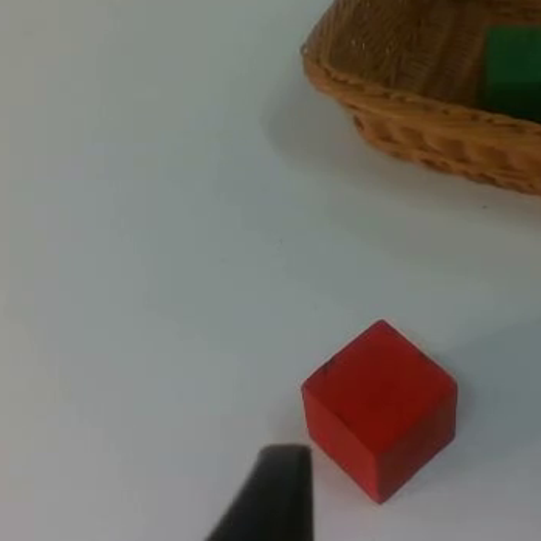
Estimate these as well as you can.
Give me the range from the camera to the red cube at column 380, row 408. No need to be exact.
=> Approx. 40 centimetres
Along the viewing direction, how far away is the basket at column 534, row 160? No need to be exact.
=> Approx. 50 centimetres
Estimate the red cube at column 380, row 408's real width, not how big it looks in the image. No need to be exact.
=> Approx. 6 centimetres
